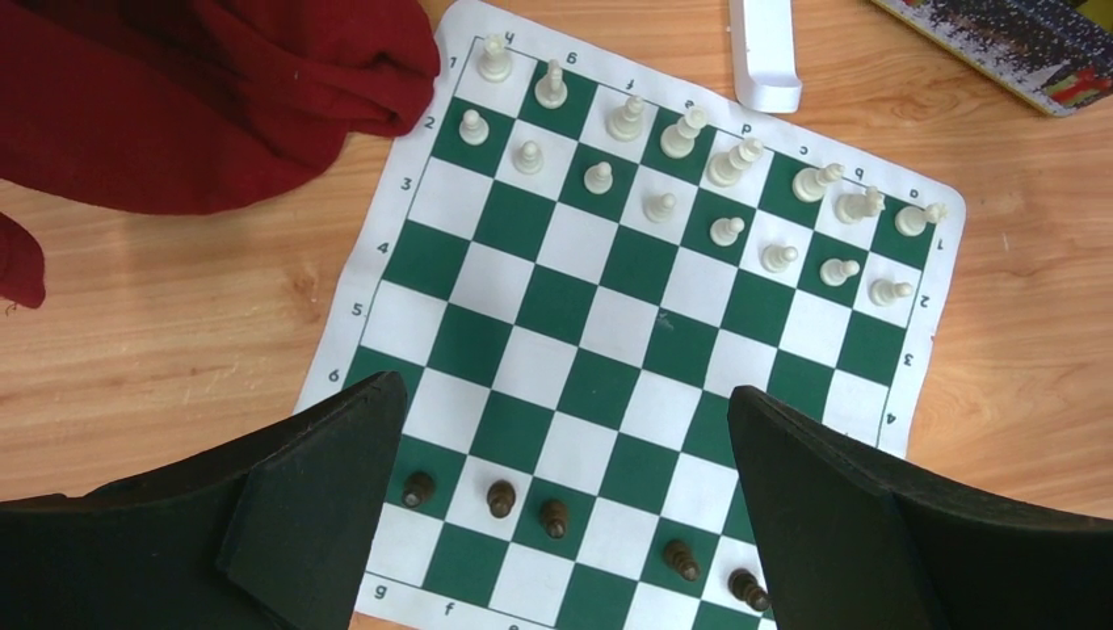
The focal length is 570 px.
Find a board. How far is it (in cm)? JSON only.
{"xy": [570, 324], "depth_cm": 31.4}
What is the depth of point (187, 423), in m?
0.29
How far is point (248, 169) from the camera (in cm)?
27.9
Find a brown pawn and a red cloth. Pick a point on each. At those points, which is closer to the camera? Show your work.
Brown pawn: at (677, 551), depth: about 30.5 cm
Red cloth: at (183, 105), depth: about 26.3 cm
Comparison: 26.3 < 30.5
Answer: red cloth
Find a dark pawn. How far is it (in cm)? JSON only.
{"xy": [500, 495], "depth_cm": 29.1}
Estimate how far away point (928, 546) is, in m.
0.07
